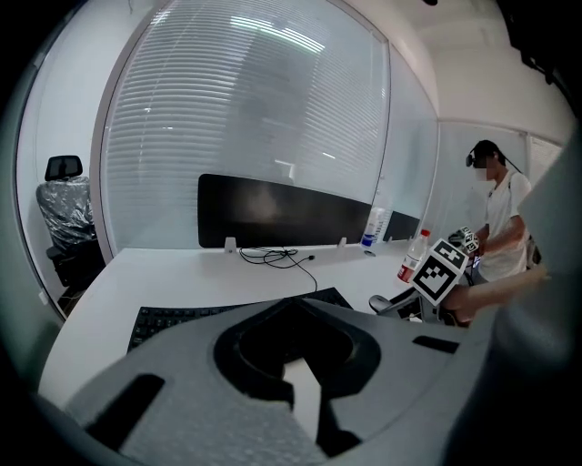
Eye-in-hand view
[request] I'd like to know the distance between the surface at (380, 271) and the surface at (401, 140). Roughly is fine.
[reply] Straight line: 0.89 m.
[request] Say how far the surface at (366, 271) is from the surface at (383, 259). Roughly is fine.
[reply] I'd say 0.24 m.
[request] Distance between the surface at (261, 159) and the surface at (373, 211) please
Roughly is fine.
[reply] Roughly 0.66 m.
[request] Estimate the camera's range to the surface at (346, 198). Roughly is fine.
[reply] It's roughly 0.60 m from the lens.
